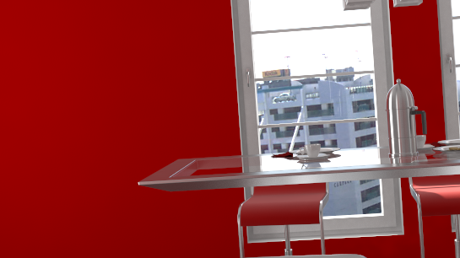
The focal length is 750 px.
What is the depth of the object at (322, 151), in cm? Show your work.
Opposite edges: (293, 150), (338, 150)
Real size: about 18.7 cm
Size in pixels = 338 - 293 = 45 px
Distance from the camera = focal length * real size / size in pixels = 750 * 18.7 / 45 = 311.7 cm
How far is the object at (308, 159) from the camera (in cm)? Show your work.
Opposite edges: (293, 159), (330, 155)
Real size: about 14.3 cm
Size in pixels = sqrt((330 - 293)^2 + (159 - 155)^2) = 37 px
Distance from the camera = focal length * real size / size in pixels = 750 * 14.3 / 37 = 289.9 cm
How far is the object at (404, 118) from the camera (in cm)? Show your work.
Opposite edges: (399, 79), (405, 156)
Real size: about 29.4 cm
Size in pixels = sqrt((405 - 399)^2 + (156 - 79)^2) = 77 px
Distance from the camera = focal length * real size / size in pixels = 750 * 29.4 / 77 = 286.4 cm
